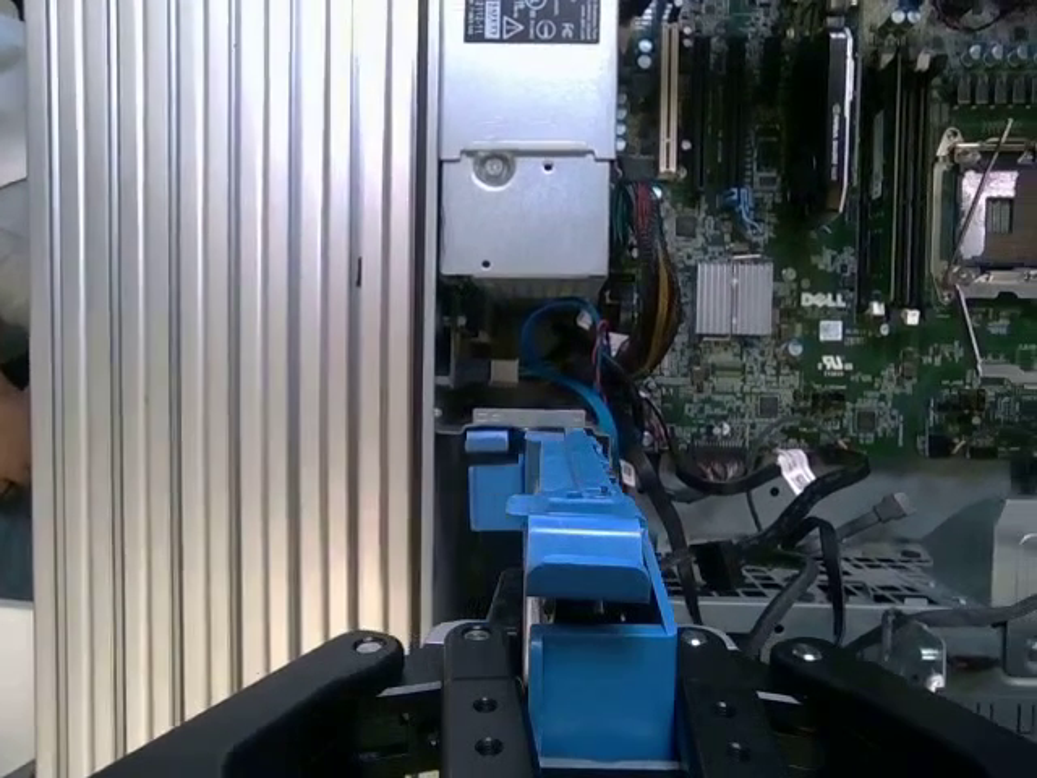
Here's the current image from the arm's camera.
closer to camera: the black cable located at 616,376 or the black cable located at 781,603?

The black cable located at 781,603.

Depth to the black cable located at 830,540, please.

31.7 cm.

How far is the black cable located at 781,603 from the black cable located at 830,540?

13.2 cm.

